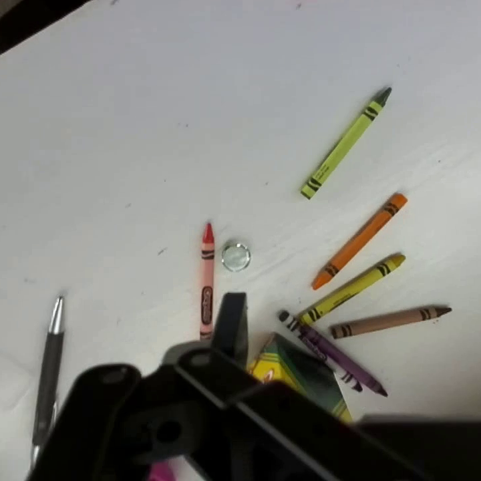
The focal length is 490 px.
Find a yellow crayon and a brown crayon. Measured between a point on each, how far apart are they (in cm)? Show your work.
Yellow crayon: pixel (319, 309), depth: about 35.0 cm
Brown crayon: pixel (379, 323), depth: about 36.1 cm
Offset across the image: about 4.6 cm
Depth offset = 36.1 - 35.0 = 1.1 cm
Total distance = sqrt(offset across the image^2 + depth offset^2) = sqrt(4.6^2 + 1.1^2) = 4.7 cm
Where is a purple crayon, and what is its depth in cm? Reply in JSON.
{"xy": [310, 336], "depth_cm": 35.5}
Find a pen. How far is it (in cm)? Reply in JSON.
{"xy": [46, 399], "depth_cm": 34.8}
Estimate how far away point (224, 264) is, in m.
0.341
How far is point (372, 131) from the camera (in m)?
0.330
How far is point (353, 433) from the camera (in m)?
0.084
